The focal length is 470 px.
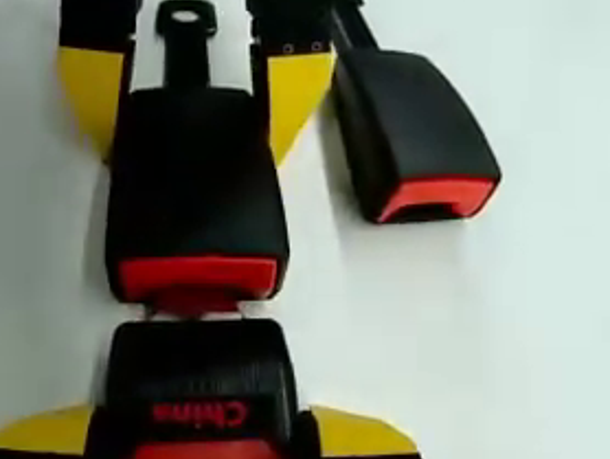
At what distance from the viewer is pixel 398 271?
6.77 inches

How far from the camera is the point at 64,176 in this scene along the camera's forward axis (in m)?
0.156

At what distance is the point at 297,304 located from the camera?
0.514 ft

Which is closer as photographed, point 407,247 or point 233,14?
point 407,247

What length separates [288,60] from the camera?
0.482 ft

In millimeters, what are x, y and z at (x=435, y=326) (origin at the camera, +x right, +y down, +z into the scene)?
(49, 35, 165)

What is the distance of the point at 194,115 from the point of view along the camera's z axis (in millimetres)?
149

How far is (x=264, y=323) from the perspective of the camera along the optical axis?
0.425 feet

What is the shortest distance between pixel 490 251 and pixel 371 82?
85mm

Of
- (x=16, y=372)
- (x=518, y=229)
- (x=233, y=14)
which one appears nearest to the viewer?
(x=16, y=372)

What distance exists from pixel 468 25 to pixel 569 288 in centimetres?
17.3

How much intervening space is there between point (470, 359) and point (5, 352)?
0.530 feet

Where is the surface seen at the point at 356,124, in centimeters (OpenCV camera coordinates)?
(2.1, -3.9, 17.4)

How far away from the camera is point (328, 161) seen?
188 mm

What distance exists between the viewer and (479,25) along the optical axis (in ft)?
0.894

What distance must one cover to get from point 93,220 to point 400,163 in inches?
4.28

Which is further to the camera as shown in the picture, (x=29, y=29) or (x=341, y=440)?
(x=29, y=29)

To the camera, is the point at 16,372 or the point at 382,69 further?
the point at 382,69

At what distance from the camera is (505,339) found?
0.558ft

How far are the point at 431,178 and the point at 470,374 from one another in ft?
0.237

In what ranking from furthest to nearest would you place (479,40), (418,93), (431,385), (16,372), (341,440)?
(479,40)
(418,93)
(431,385)
(16,372)
(341,440)

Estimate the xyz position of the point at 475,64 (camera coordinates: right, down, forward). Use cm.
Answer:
(10.4, -9.1, 24.7)

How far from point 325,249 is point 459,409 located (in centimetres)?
7.8
